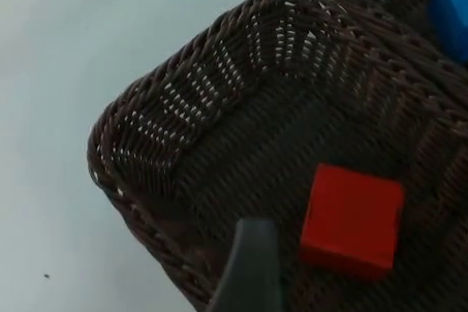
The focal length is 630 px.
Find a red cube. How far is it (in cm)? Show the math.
Location: (352, 217)
Edge pixels: (342, 271), (363, 175)
Size in the image = sqrt((363 - 342)^2 + (271 - 175)^2) = 98 px
Actual size: about 6.0 cm
Depth = focal length * actual size / size in the image = 630 * 6.0 / 98 = 38.6 cm
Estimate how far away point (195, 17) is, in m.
0.502
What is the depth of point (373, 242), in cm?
34.6
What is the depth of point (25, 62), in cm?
49.9
